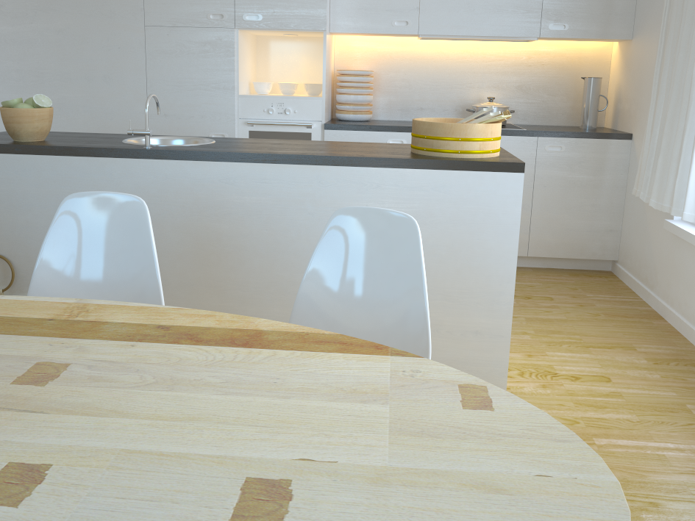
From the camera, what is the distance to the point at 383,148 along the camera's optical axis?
2.87 m

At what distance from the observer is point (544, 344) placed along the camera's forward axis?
322cm

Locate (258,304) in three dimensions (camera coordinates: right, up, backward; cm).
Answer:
(-37, -18, -272)

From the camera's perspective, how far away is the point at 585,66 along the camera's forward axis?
4.61 m

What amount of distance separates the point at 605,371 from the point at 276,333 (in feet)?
6.79

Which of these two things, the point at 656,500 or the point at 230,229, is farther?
the point at 230,229

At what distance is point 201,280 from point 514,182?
52.3 inches

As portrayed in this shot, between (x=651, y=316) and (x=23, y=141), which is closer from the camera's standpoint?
(x=23, y=141)

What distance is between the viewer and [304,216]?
8.55 feet

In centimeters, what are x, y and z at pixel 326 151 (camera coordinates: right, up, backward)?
(-9, 46, -269)

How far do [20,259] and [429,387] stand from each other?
7.25 feet

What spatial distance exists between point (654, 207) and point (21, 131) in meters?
3.09

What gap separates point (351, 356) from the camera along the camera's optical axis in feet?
4.16

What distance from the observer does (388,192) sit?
2555 millimetres

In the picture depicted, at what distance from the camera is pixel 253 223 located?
8.63ft

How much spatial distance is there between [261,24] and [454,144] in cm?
213

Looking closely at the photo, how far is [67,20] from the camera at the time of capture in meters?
4.21

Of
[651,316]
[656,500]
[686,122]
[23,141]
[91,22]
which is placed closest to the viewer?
[656,500]

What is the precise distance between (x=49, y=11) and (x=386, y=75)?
92.0 inches

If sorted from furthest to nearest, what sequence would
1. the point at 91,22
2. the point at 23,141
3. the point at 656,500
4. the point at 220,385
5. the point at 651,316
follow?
the point at 91,22
the point at 651,316
the point at 23,141
the point at 656,500
the point at 220,385

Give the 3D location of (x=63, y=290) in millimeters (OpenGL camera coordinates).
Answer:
(-839, -88, -1937)

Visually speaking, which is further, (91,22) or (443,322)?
(91,22)

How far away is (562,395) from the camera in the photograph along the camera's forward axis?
2713 mm
